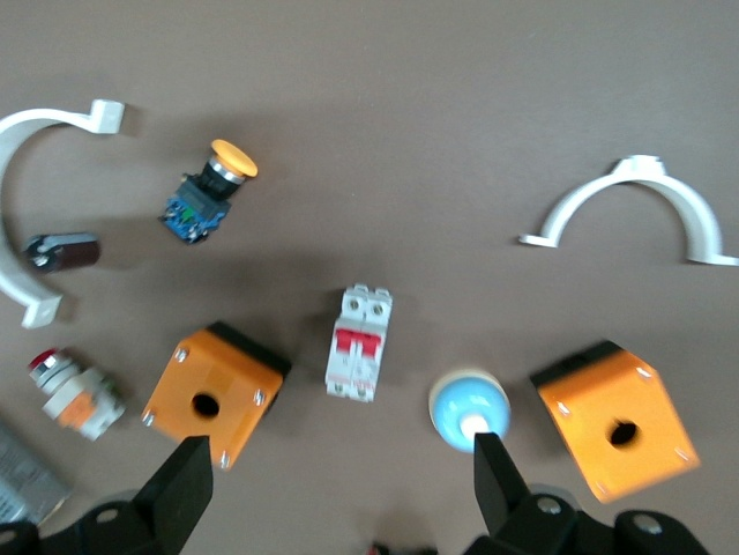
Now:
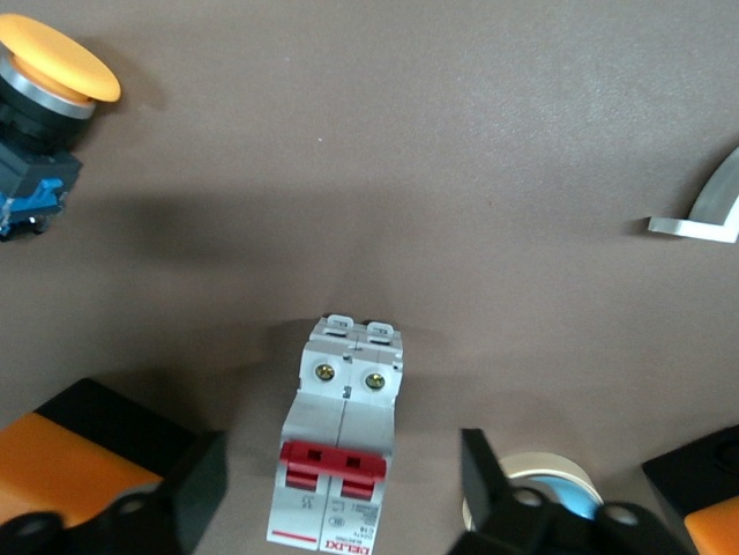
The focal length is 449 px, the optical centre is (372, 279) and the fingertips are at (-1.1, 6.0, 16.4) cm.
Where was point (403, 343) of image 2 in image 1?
[394, 303]
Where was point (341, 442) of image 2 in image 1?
[362, 331]
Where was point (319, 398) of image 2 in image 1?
[351, 317]
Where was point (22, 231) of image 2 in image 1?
[199, 239]
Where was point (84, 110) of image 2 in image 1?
[241, 180]
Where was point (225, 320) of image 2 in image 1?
[300, 289]
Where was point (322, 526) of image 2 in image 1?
[352, 373]
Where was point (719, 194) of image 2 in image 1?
[550, 221]
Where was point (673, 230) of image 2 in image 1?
[530, 241]
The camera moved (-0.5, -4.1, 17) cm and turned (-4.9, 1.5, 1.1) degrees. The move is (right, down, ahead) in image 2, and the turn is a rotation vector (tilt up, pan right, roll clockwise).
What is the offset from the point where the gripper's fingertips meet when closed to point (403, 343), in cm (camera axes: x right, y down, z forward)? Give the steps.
Match in image 1: (394, 303)
Lens distortion: small
Corrected for the turn = (394, 303) rotated by (4.9, -1.5, -1.1) degrees = (382, 264)
Shift in y = 264 - 343 = -79 px
Pixels from centre = 264 - 279 = -15 px
Depth = (focal length * move down - pixels from centre * move ahead) / shift = (449 * (-4.1) - (-15) * 17) / (-79) = (-1840.9 - (-255)) / (-79) = -1585.9 / (-79) = 20.1 cm
Right of the camera = (x - centre x) * depth / focal length = (403 - 372) * 20.1 / 449 = 1.4 cm
Down from the camera = (y - centre y) * depth / focal length = (343 - 279) * 20.1 / 449 = 2.9 cm
Offset = (right, down, depth) - fingertips = (1.4, 2.9, 20.1) - (-1.1, 6.0, 16.4) = (2.5, -3.1, 3.7) cm
Would closing now pinch that exact spot? no
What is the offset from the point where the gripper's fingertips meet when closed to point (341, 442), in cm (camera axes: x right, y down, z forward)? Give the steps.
Match in image 1: (362, 331)
Lens distortion: small
Corrected for the turn = (362, 331) rotated by (4.9, -1.5, -1.1) degrees = (351, 293)
Shift in y = 293 - 442 = -149 px
Pixels from centre = 293 - 279 = 14 px
Depth = (focal length * move down - pixels from centre * move ahead) / shift = (449 * (-4.1) - 14 * 17) / (-149) = (-1840.9 - 238) / (-149) = -2078.9 / (-149) = 14.0 cm
Right of the camera = (x - centre x) * depth / focal length = (341 - 372) * 14.0 / 449 = -1.0 cm
Down from the camera = (y - centre y) * depth / focal length = (442 - 279) * 14.0 / 449 = 5.1 cm
Offset = (right, down, depth) - fingertips = (-1.0, 5.1, 14.0) - (-1.1, 6.0, 16.4) = (0.1, -0.9, -2.4) cm
Would closing now pinch that exact spot? maybe
